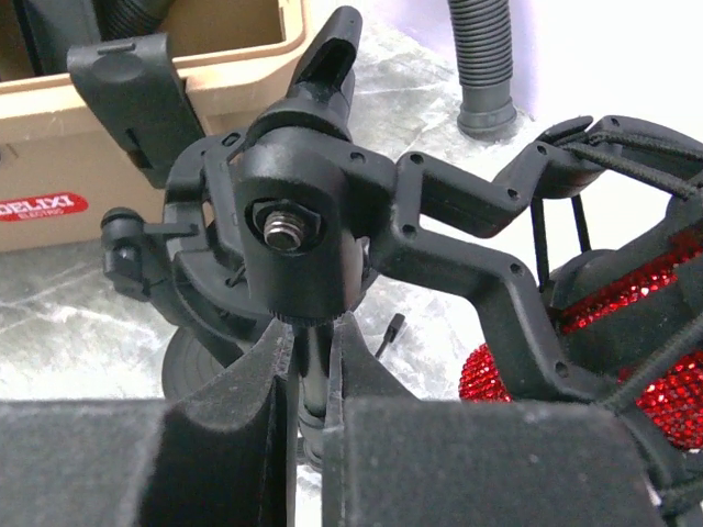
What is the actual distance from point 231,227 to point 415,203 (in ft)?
0.302

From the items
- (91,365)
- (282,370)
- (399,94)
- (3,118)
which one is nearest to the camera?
(282,370)

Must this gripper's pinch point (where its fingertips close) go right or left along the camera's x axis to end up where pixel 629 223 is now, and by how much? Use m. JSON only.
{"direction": "right", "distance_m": 0.237}

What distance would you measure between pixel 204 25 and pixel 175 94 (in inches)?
8.96

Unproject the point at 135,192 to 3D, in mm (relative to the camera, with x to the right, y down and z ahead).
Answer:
(-160, -53, 347)

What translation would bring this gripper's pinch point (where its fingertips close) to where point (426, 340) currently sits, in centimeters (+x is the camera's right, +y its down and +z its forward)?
(6.5, 3.9, 20.5)

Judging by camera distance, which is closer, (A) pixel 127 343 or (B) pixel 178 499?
(B) pixel 178 499

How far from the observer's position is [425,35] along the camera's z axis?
0.513 metres

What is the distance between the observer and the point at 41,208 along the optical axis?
0.354 metres

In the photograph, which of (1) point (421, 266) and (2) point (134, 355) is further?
(2) point (134, 355)

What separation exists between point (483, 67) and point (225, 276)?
12.68 inches

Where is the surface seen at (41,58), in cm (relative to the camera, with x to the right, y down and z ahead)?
(-26.0, -17.1, 38.6)

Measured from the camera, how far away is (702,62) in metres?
0.333

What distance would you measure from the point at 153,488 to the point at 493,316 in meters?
0.098

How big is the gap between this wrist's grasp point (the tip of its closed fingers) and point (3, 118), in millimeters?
224

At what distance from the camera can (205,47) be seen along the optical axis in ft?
1.459

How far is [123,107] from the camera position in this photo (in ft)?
0.801

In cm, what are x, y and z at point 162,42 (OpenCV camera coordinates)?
(-9.3, -10.8, 22.7)

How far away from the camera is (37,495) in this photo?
0.029m

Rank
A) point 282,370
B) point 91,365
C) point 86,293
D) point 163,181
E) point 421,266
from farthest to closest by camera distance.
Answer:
1. point 86,293
2. point 91,365
3. point 163,181
4. point 421,266
5. point 282,370

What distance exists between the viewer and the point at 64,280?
39.7 centimetres

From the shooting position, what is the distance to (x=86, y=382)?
1.153ft

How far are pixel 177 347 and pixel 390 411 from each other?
1.135 feet

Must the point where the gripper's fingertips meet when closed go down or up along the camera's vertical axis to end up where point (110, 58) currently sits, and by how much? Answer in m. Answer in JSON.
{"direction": "up", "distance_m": 0.117}

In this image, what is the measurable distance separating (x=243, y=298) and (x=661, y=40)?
35.5 cm

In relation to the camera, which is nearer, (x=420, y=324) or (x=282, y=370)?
(x=282, y=370)

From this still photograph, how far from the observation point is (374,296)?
37.4cm
